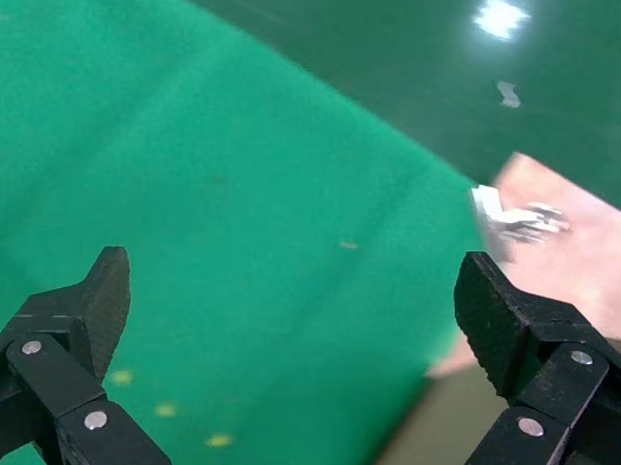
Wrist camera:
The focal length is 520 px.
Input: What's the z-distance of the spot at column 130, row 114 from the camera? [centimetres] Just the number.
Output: 48.6
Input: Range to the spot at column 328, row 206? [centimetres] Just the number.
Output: 45.0
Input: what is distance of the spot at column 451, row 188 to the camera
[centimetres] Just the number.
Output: 45.6
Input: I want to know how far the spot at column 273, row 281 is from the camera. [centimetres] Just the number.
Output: 42.8
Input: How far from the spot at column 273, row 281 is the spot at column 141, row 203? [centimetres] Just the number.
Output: 14.1
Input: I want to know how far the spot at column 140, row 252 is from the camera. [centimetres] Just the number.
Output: 43.8
